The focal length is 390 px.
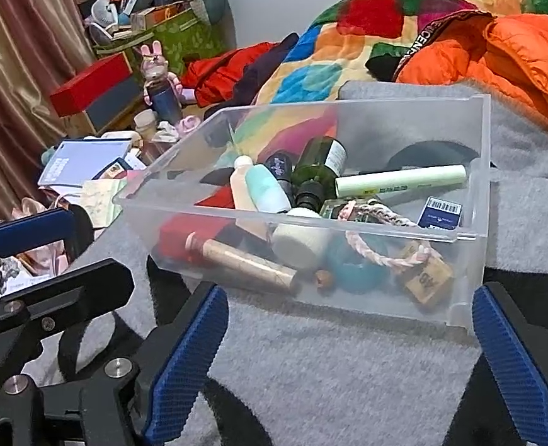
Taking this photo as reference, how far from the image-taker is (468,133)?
27.4cm

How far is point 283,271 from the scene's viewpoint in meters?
0.23

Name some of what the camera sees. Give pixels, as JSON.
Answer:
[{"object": "braided pink-and-white cord", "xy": [380, 244]}]

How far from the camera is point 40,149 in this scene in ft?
5.48

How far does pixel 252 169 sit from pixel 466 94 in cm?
27.1

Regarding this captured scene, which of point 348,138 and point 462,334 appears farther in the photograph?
point 348,138

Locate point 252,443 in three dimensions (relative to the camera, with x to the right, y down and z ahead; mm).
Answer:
(-16, 115, 180)

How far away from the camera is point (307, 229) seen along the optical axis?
0.20 metres

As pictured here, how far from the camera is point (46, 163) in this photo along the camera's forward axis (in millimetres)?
1532

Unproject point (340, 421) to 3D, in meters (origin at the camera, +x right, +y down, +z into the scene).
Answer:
(0.030, 0.102, 0.178)

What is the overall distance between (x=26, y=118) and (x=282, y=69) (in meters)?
1.48

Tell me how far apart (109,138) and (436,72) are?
0.92m

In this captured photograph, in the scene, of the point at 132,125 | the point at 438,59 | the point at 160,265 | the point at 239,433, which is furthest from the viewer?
the point at 132,125

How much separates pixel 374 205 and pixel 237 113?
0.587ft

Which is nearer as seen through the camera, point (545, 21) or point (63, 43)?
point (545, 21)

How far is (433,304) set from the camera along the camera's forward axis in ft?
0.64

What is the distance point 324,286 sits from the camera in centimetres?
22.5

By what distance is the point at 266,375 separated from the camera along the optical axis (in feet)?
0.70
